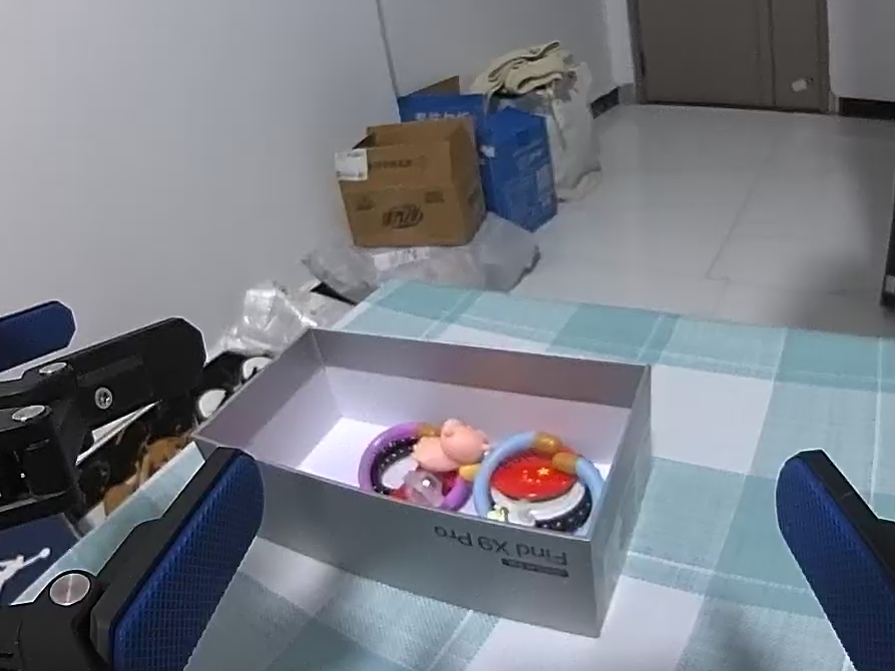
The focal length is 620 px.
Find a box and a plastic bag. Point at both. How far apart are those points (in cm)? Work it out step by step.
Box: at (307, 417), depth ≈ 31.5 cm
Plastic bag: at (502, 253), depth ≈ 128.5 cm
Difference across the image ≈ 14.1 cm
Depth difference = 128.5 − 31.5 = 97.0 cm
Straight-line distance = √(difference across the image² + depth difference²) = √(14.1² + 97.0²) = 98.0 cm
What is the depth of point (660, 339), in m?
0.378
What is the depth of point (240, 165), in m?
1.095
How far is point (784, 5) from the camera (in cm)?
210.7
